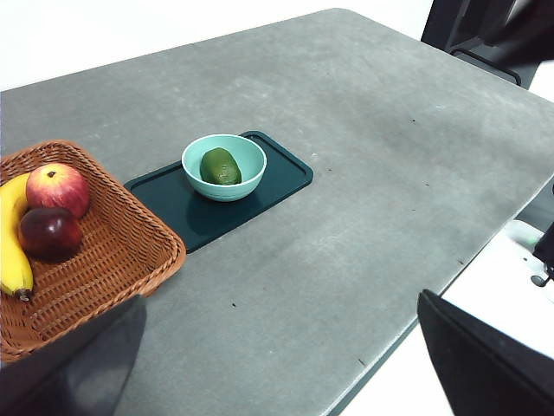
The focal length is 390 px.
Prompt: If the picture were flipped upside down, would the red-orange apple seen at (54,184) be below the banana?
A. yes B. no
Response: A

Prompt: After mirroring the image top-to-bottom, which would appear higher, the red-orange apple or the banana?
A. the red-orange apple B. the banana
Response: B

